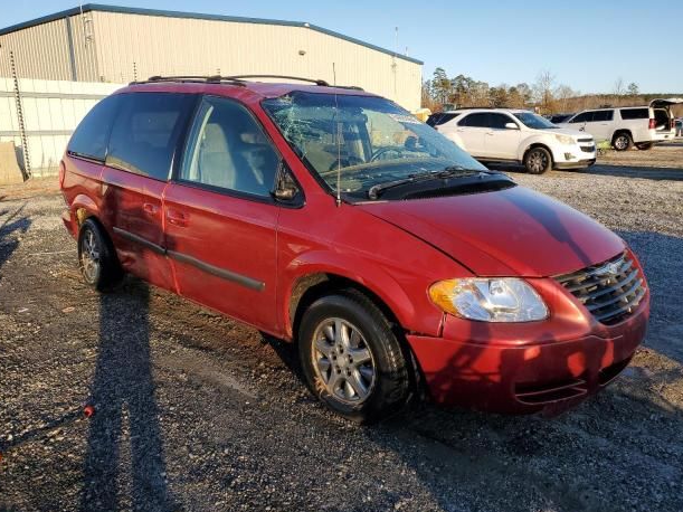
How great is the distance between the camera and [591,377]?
269cm

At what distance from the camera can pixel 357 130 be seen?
3856mm

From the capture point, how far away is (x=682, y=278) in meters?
5.60

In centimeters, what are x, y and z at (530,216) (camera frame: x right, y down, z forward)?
(105, -22, 313)

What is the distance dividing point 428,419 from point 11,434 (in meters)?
2.22

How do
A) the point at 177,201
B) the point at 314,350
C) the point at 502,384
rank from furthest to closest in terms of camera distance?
the point at 177,201 → the point at 314,350 → the point at 502,384

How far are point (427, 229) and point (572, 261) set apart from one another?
731mm

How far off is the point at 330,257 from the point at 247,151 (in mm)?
1077

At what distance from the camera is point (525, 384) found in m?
2.58

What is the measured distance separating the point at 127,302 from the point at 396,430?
300 cm

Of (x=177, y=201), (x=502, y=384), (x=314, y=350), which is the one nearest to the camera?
(x=502, y=384)

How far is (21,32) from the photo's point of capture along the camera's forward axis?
2919 centimetres

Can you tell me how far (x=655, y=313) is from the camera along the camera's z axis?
4.68 m

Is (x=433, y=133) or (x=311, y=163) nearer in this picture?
(x=311, y=163)

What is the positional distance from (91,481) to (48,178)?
13773mm

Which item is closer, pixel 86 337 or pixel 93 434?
pixel 93 434

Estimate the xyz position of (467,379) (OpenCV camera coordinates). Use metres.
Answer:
(0.59, 0.58, 2.62)

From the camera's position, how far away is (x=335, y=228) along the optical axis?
300 centimetres

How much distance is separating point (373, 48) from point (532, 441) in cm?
3700

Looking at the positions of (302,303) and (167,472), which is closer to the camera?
(167,472)

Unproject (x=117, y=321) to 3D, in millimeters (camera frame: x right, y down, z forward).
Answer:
(-1807, 529, 4560)

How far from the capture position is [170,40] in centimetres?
2648

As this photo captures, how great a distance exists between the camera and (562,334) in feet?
8.41
